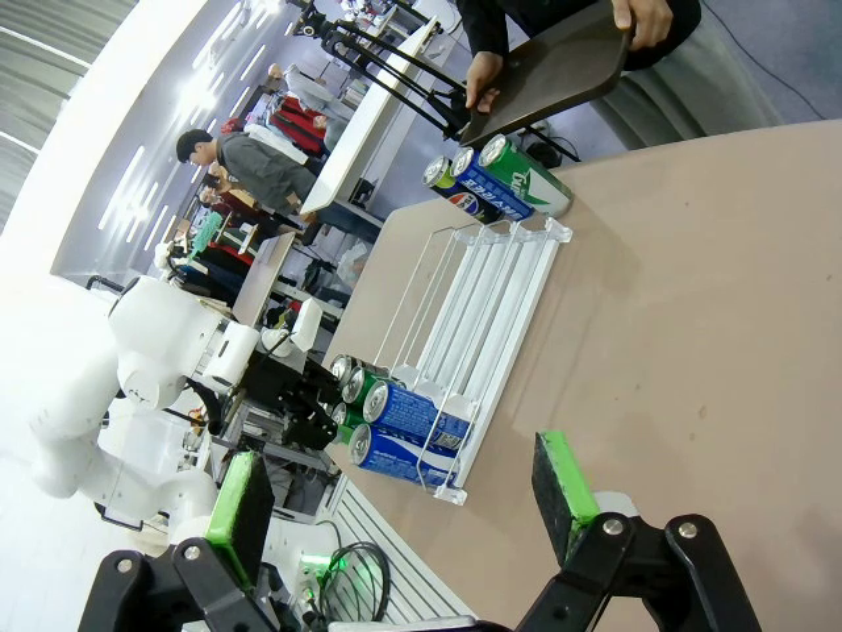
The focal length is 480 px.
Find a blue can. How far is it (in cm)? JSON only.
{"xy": [466, 170], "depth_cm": 63.8}
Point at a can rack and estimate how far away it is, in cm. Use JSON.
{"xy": [480, 295], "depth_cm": 70.5}
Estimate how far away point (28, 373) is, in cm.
251.4
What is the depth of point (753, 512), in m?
0.282
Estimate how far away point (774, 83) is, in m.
1.242
